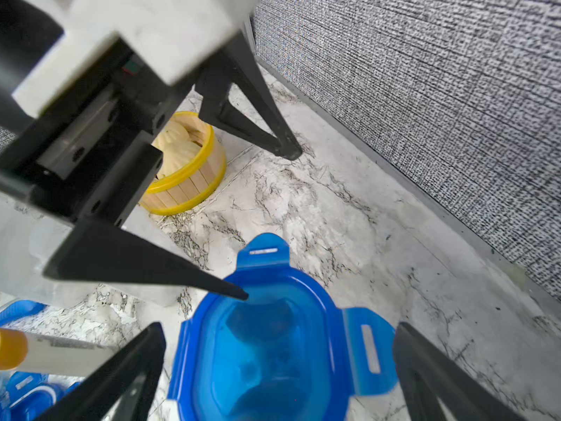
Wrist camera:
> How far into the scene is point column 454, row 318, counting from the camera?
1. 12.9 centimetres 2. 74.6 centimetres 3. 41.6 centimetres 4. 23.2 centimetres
4.
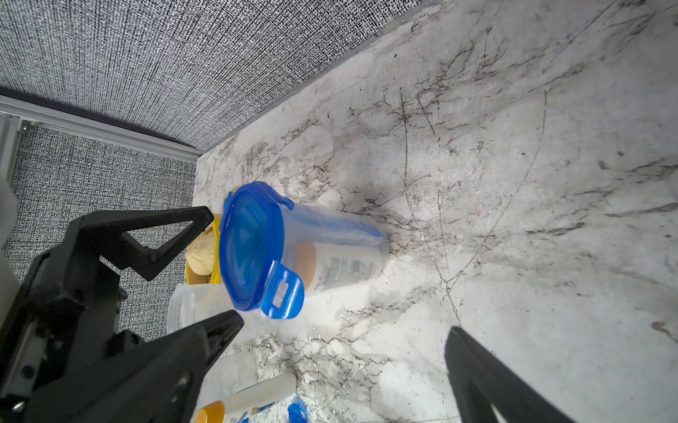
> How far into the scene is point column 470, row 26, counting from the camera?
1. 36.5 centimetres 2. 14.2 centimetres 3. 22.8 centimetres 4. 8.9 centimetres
3.
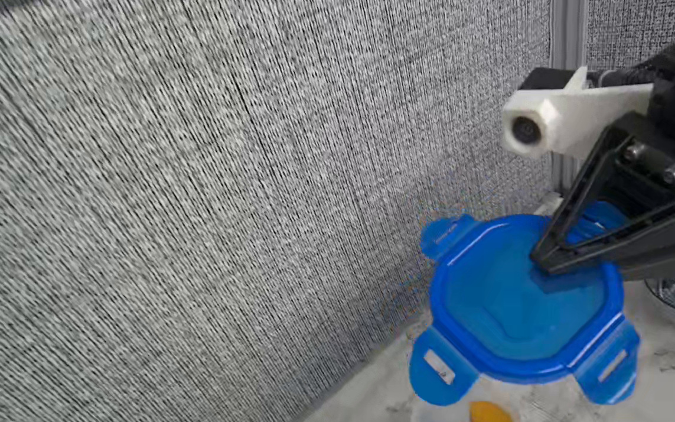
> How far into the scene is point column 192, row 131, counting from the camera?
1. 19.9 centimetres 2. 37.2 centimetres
2.
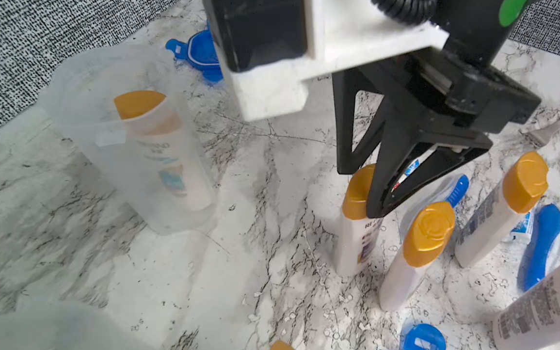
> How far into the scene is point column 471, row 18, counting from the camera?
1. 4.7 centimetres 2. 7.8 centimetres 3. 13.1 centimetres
3.
